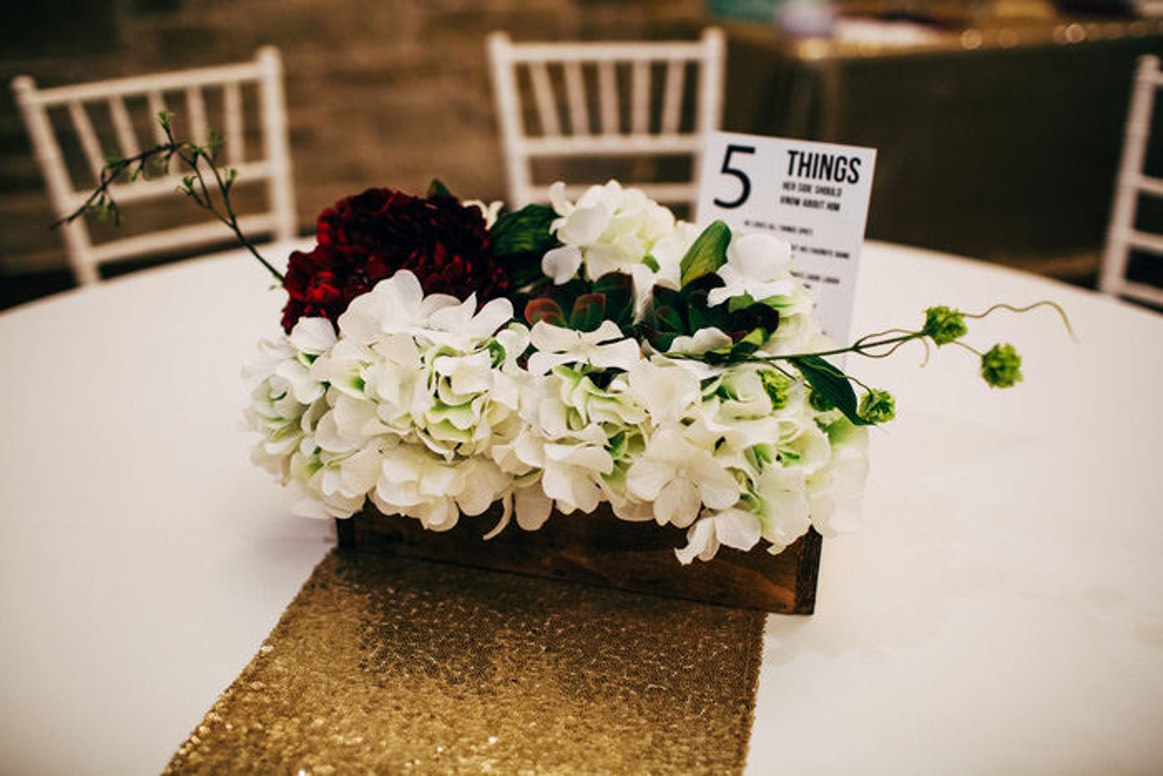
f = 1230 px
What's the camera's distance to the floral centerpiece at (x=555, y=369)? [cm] Approximately 75.4 centimetres.
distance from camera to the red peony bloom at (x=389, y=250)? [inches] Approximately 32.6 inches.
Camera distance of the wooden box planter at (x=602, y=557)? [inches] Approximately 33.0 inches.
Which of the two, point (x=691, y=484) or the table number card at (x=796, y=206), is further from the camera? The table number card at (x=796, y=206).
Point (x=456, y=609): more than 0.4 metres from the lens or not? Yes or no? Yes.
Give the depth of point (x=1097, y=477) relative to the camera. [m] Approximately 0.964 metres.
